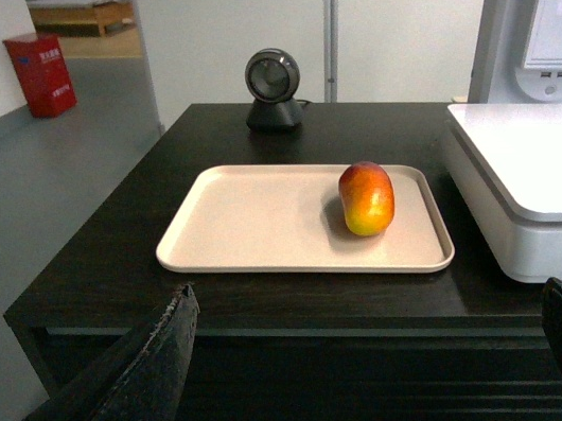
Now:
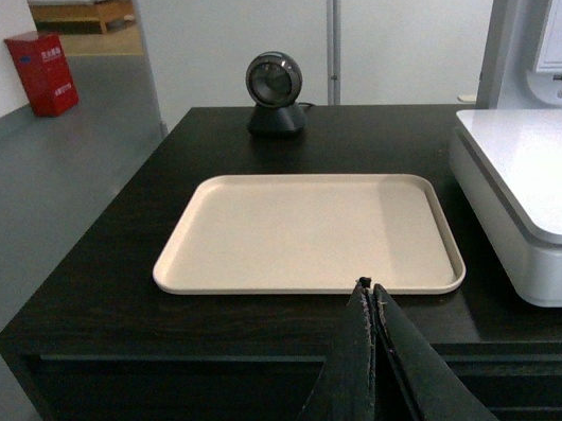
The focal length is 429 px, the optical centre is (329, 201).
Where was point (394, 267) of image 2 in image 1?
[387, 248]
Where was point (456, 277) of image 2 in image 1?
[445, 257]
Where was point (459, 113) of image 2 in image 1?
[451, 107]
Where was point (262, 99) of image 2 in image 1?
[260, 94]
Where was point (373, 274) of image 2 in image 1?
[366, 254]
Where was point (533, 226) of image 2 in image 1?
[517, 205]
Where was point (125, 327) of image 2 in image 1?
[129, 301]
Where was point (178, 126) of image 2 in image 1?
[178, 121]
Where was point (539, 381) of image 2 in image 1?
[523, 353]
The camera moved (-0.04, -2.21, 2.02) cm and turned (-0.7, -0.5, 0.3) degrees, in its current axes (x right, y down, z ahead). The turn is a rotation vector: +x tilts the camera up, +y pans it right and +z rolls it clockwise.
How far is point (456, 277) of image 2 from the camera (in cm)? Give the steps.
In image 1: (445, 257)
Lens distortion: small
With the camera's turn undone = (445, 257) rotated by (0.7, 0.5, -0.3) degrees = (449, 251)
Disparity in y = 251 - 277 = -26 px
Pixels from centre = 251 - 201 = 50 px
Depth = (focal length * move down - pixels from centre * move ahead) / disparity = (429 * (-2.21) - 50 * 2.02) / (-26) = (-948.09 - 101) / (-26) = -1049.09 / (-26) = 40.3 cm
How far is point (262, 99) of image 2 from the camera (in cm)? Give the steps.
In image 1: (260, 94)
Lens distortion: small
With the camera's turn undone = (260, 94) rotated by (0.7, 0.5, -0.3) degrees = (263, 89)
Disparity in y = 89 - 99 = -10 px
Pixels from centre = 89 - 201 = -112 px
Depth = (focal length * move down - pixels from centre * move ahead) / disparity = (429 * (-2.21) - (-112) * 2.02) / (-10) = (-948.09 - (-226.24)) / (-10) = -721.85 / (-10) = 72.2 cm
